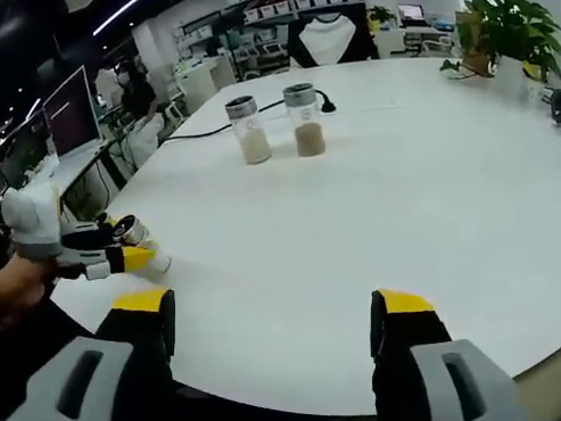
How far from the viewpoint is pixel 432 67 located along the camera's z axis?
683 mm

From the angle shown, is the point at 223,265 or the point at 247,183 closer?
the point at 223,265

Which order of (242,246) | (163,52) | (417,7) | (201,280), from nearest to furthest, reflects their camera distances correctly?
(201,280)
(242,246)
(417,7)
(163,52)

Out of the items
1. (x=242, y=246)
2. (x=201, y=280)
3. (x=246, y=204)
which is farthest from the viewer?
(x=246, y=204)

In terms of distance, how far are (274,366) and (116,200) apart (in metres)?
0.542

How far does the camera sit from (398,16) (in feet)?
6.410

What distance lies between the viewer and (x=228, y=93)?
3.150 ft

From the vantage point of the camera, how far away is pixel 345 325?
8.02 inches

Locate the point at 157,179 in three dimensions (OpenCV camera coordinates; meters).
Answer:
(-0.296, -0.070, 0.520)

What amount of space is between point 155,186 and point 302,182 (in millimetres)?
347

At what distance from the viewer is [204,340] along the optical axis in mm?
222

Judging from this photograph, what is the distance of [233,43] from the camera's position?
116.02 inches

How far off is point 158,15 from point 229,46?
3039 mm

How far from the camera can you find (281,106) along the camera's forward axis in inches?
25.77

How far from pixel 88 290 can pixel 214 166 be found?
361 mm

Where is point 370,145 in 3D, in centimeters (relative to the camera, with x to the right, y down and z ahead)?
(16.5, -11.6, 40.3)

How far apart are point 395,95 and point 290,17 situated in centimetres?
457.1

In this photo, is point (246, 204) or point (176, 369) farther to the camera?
point (246, 204)

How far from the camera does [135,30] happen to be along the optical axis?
3.707m

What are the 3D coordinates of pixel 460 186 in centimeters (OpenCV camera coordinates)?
(26.2, -2.8, 27.6)

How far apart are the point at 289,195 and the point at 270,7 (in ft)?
16.474

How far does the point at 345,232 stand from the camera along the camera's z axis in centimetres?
28.5

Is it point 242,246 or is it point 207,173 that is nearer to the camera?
point 242,246
